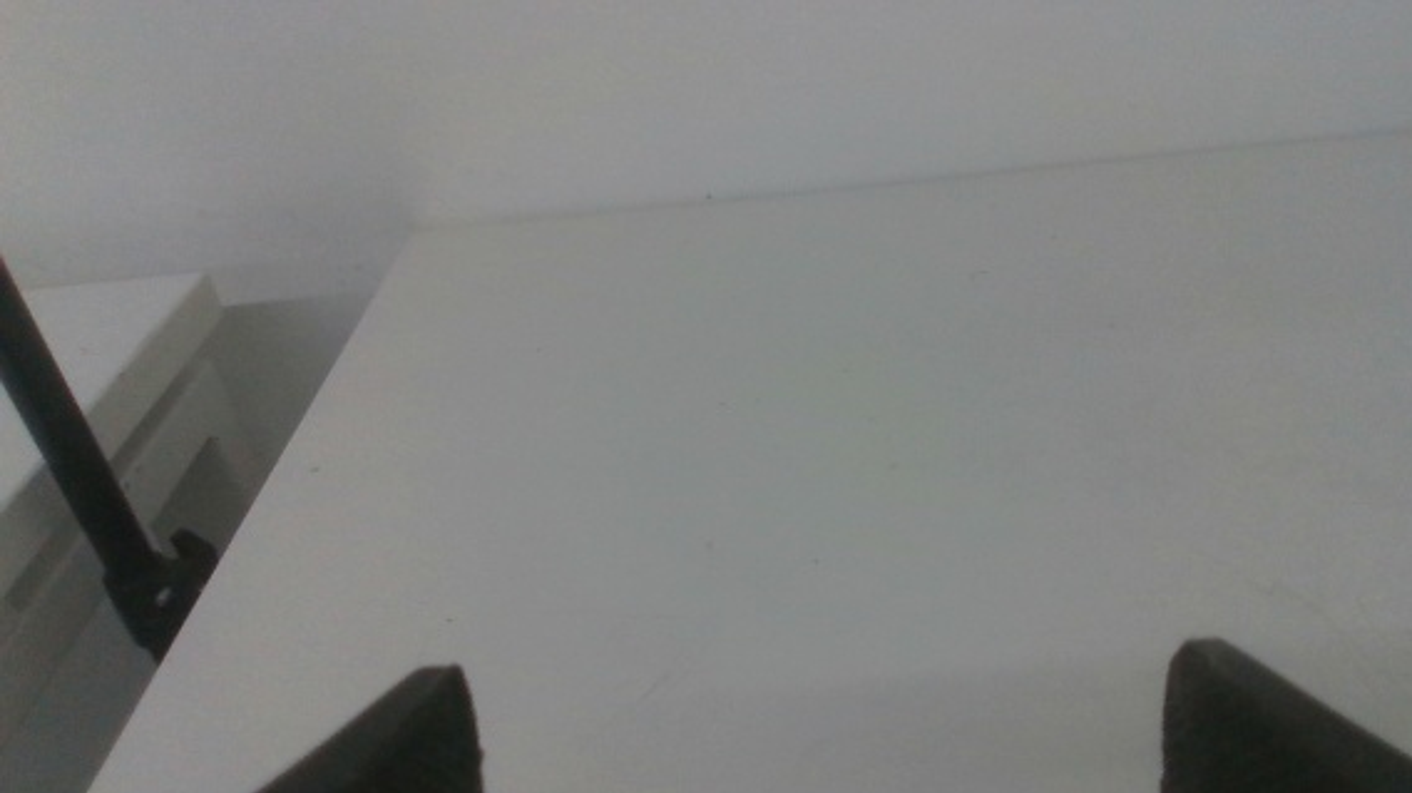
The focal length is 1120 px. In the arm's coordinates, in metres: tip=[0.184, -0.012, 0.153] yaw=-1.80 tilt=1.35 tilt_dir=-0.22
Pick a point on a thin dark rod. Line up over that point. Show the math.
Thin dark rod: pixel (75, 461)
Going straight down, the gripper lands: below the image
Offset right in the image ≈ -0.287 m
Offset up in the image ≈ 0.279 m
Image right, in the arm's axes = (cos(yaw), sin(yaw)) = (cos(-1.80), sin(-1.80)) = (-0.227, -0.974)
Image up, in the arm's axes = (-sin(yaw), cos(yaw)) = (0.974, -0.227)
Move = offset right × image right + offset up × image up = -0.287 × (-0.227, -0.974) + 0.279 × (0.974, -0.227) = (0.337, 0.216) m
New position = tip + move = (0.184, -0.012) + (0.337, 0.216) = (0.521, 0.204) m
Length of the move = √(0.337² + 0.216²) = 0.400 m
Lined up before the move (within 0.02 m)? 0.400 ≥ 0.02, so no
